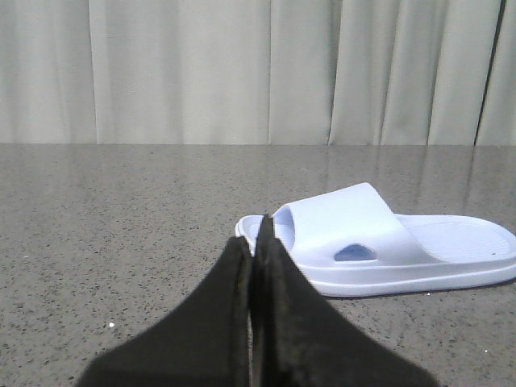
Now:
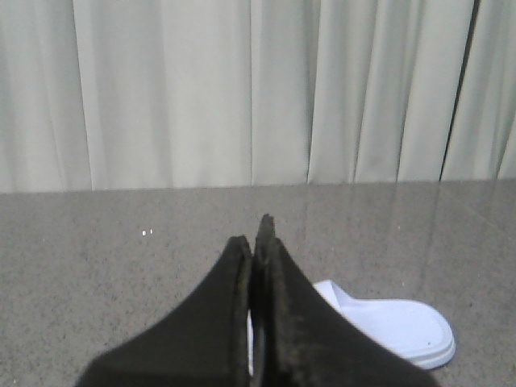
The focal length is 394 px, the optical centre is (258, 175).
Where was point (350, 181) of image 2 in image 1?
[375, 143]
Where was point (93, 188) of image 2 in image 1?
[98, 139]
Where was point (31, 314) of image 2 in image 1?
[16, 231]
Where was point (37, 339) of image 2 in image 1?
[19, 250]
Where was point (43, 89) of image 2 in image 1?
[50, 29]
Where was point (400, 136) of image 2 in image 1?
[430, 94]
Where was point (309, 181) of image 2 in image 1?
[330, 142]
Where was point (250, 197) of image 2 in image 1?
[267, 153]
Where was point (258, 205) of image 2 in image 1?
[276, 158]
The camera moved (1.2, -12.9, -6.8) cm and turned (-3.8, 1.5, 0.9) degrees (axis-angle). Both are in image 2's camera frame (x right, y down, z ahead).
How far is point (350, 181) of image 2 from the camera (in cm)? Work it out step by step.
Match in image 1: (375, 143)
Lens distortion: small
Without the rotation = (375, 143) rotated by (3.8, -1.5, -0.9) degrees = (364, 115)
Parallax in y = 115 - 181 = -66 px
Pixels from centre = 115 - 175 = -60 px
Depth = (focal length * move down - pixels from centre * move ahead) / parallax = (394 * (-12.9) - (-60) * (-6.8)) / (-66) = (-5082.6 - 408) / (-66) = -5490.6 / (-66) = 83.2 cm
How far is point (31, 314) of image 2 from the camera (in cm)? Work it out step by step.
Match in image 1: (16, 231)
Lens distortion: small
Without the rotation = (16, 231) rotated by (3.8, -1.5, -0.9) degrees = (4, 209)
Parallax in y = 209 - 314 = -105 px
Pixels from centre = 209 - 175 = 34 px
Depth = (focal length * move down - pixels from centre * move ahead) / parallax = (394 * (-12.9) - 34 * (-6.8)) / (-105) = (-5082.6 - (-231.2)) / (-105) = -4851.4 / (-105) = 46.2 cm
